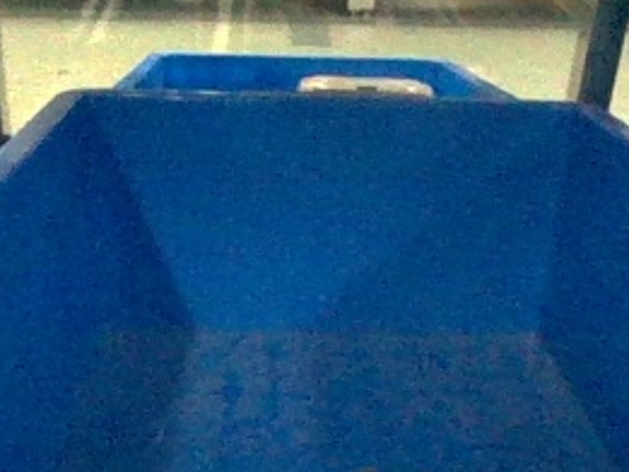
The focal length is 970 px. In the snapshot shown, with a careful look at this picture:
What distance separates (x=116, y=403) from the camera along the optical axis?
576 millimetres

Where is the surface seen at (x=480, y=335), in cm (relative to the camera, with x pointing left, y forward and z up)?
(-11.8, 68.8, -7.2)

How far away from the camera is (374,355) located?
651mm

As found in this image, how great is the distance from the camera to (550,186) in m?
0.663

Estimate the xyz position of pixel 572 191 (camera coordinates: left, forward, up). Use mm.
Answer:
(-171, 646, 29)

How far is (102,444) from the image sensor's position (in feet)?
1.764

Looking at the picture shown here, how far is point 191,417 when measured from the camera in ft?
1.871

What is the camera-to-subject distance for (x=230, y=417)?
0.573 m

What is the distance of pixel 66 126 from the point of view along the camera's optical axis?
0.569m

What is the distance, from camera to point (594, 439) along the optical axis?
56.4 centimetres

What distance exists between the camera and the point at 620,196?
56.2 centimetres
